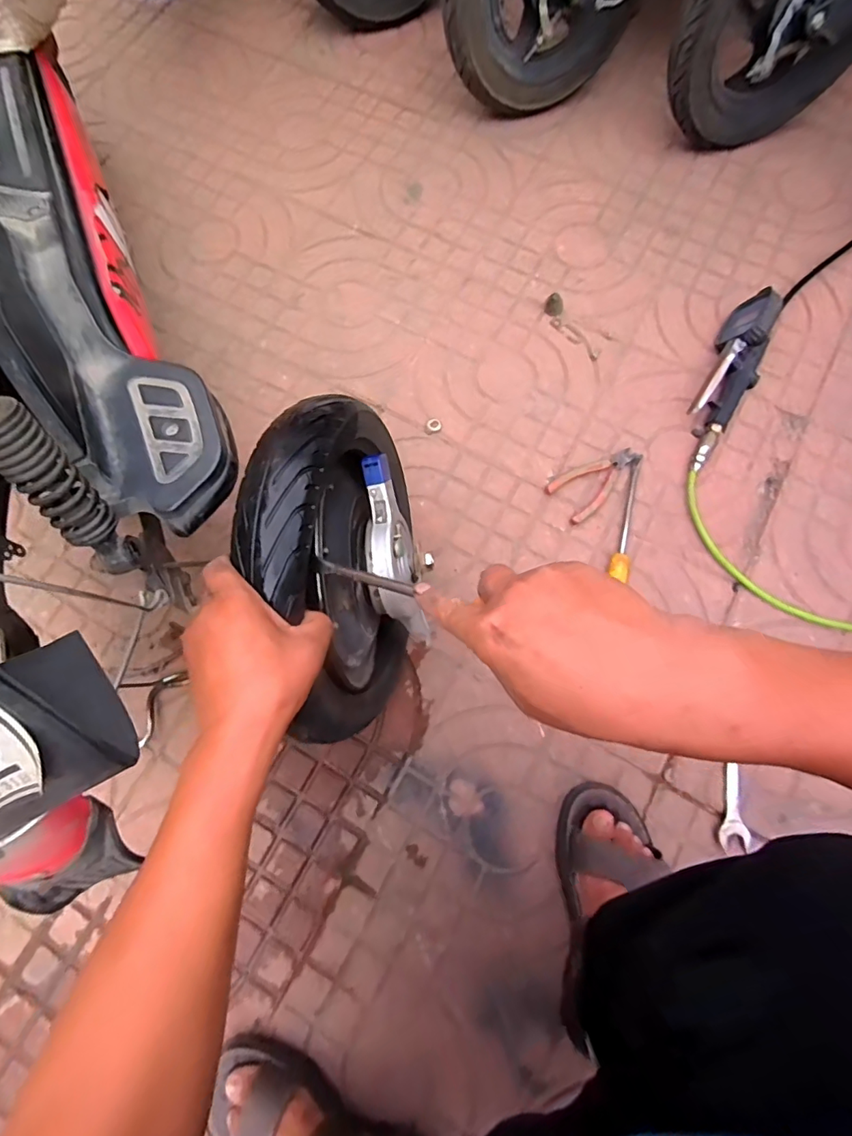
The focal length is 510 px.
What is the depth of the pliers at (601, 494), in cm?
75.7
